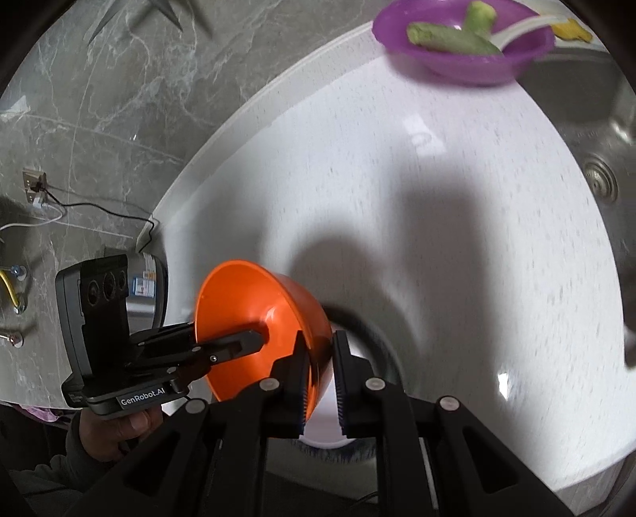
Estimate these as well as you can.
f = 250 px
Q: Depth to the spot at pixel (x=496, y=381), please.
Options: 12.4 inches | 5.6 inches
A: 5.6 inches
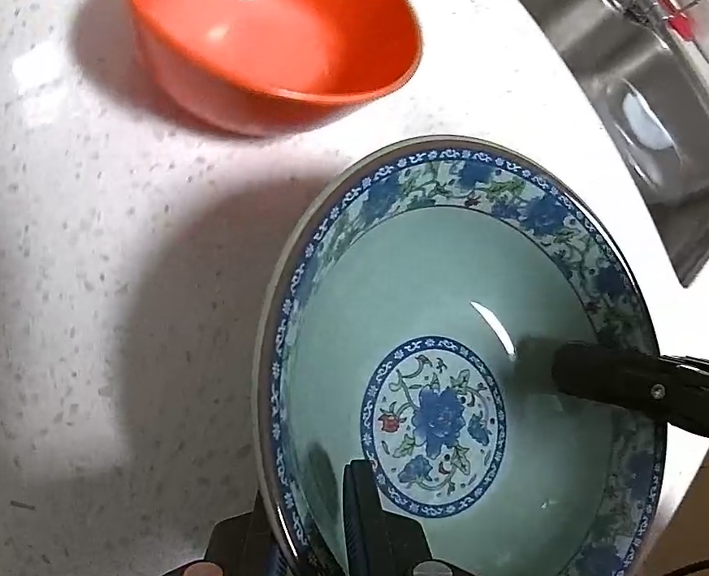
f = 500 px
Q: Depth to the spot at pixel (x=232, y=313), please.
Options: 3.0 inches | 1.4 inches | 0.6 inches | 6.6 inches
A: 6.6 inches
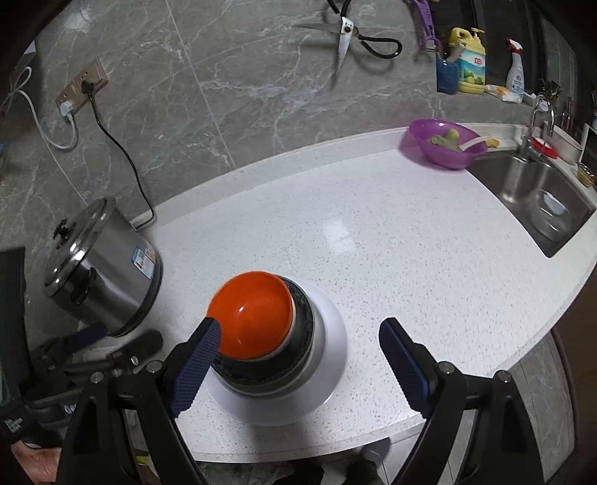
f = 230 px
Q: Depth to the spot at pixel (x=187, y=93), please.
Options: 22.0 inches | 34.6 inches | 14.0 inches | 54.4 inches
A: 14.0 inches
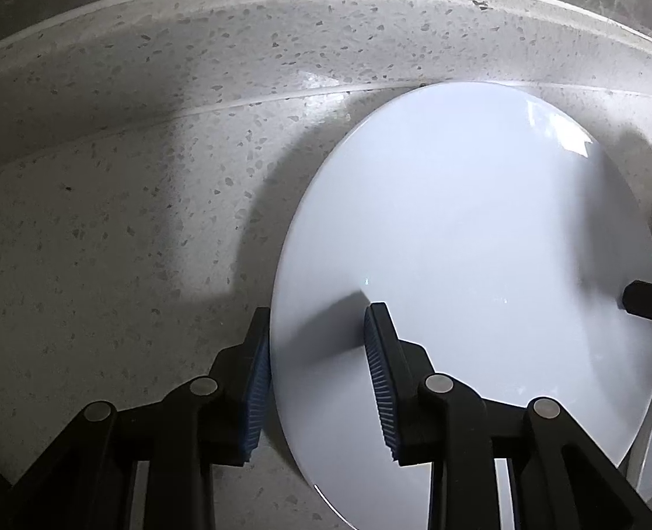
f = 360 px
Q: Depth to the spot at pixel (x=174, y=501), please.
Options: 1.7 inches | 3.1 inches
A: 1.7 inches
